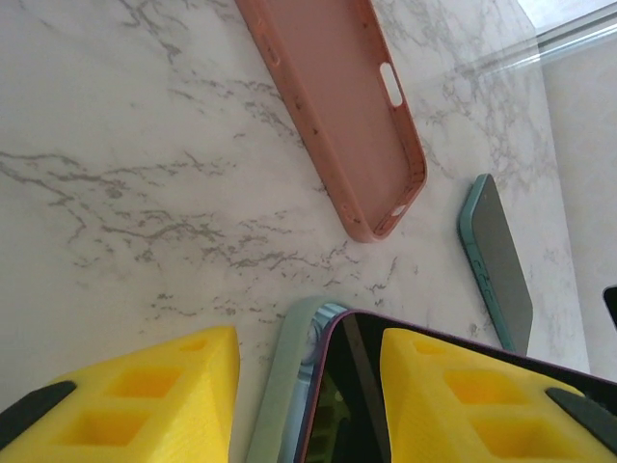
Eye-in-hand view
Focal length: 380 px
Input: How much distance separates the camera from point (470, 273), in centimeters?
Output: Approx. 25.5 centimeters
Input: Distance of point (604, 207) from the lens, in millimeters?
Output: Approx. 583 millimeters
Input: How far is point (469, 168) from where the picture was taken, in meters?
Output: Approx. 0.281 meters
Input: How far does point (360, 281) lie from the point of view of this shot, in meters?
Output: Approx. 0.160 meters
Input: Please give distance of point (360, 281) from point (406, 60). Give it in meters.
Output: Approx. 0.142 meters
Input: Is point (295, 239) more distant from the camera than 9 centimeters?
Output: Yes
